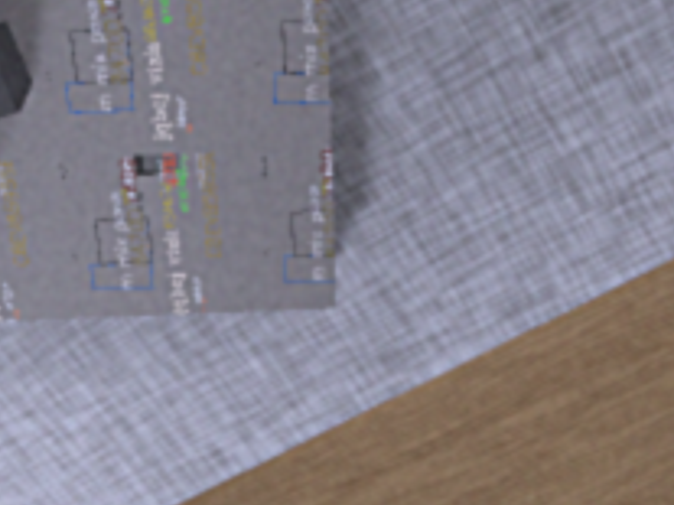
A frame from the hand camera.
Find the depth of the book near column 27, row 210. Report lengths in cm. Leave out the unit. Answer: 41.3
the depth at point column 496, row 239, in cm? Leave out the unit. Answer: 45.6
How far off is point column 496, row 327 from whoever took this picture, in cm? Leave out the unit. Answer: 47.2
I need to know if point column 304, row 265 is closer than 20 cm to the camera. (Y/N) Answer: N
